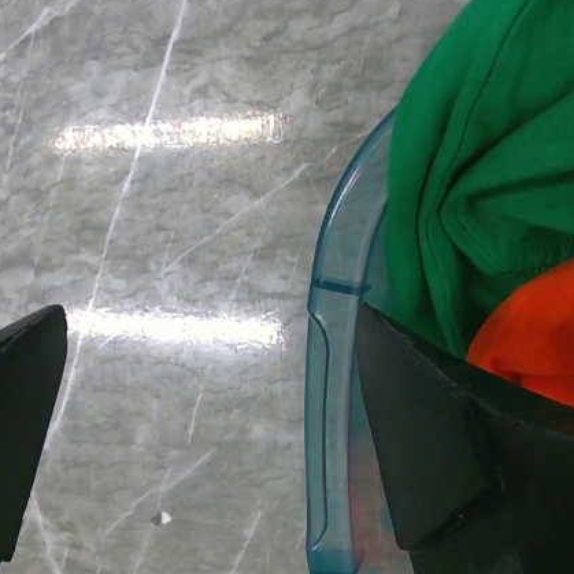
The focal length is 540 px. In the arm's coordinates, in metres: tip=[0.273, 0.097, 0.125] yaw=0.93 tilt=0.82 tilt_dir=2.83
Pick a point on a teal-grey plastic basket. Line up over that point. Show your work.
Teal-grey plastic basket: pixel (333, 380)
Where the gripper would land: (298, 266)
Offset right in the picture ~ 0.030 m
Offset up in the picture ~ -0.025 m
Picture right, in the arm's axes = (cos(yaw), sin(yaw)) = (cos(0.93), sin(0.93)) = (0.598, 0.802)
Picture up, in the arm's axes = (-sin(yaw), cos(yaw)) = (-0.802, 0.598)
Move = offset right * picture right + offset up * picture up = 0.030 * (0.598, 0.802) + (-0.025) * (-0.802, 0.598) = (0.038, 0.009) m
Goal = tip + move = (0.273, 0.097) + (0.038, 0.009) = (0.311, 0.106) m
Length of the move = sqrt(0.038**2 + 0.009**2) = 0.039 m
Lined up already (within 0.02 m)? 0.039 >= 0.02, so no
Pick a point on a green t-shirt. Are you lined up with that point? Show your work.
Green t-shirt: pixel (504, 133)
Where the gripper would land: (298, 266)
Offset right in the picture ~ 0.075 m
Offset up in the picture ~ 0.051 m
Picture right, in the arm's axes = (cos(yaw), sin(yaw)) = (cos(0.93), sin(0.93)) = (0.598, 0.802)
Picture up, in the arm's axes = (-sin(yaw), cos(yaw)) = (-0.802, 0.598)
Move = offset right * picture right + offset up * picture up = 0.075 * (0.598, 0.802) + 0.051 * (-0.802, 0.598) = (0.004, 0.091) m
Goal = tip + move = (0.273, 0.097) + (0.004, 0.091) = (0.277, 0.188) m
Length of the move = sqrt(0.004**2 + 0.091**2) = 0.091 m
Lined up (within 0.02 m)? 0.091 >= 0.02, so no
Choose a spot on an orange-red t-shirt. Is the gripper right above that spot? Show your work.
Orange-red t-shirt: pixel (573, 325)
Where the gripper would land: (298, 266)
Offset right in the picture ~ 0.099 m
Offset up in the picture ~ -0.004 m
Picture right, in the arm's axes = (cos(yaw), sin(yaw)) = (cos(0.93), sin(0.93)) = (0.598, 0.802)
Picture up, in the arm's axes = (-sin(yaw), cos(yaw)) = (-0.802, 0.598)
Move = offset right * picture right + offset up * picture up = 0.099 * (0.598, 0.802) + (-0.004) * (-0.802, 0.598) = (0.062, 0.077) m
Goal = tip + move = (0.273, 0.097) + (0.062, 0.077) = (0.335, 0.174) m
Length of the move = sqrt(0.062**2 + 0.077**2) = 0.099 m
Lined up (within 0.02 m)? 0.099 >= 0.02, so no
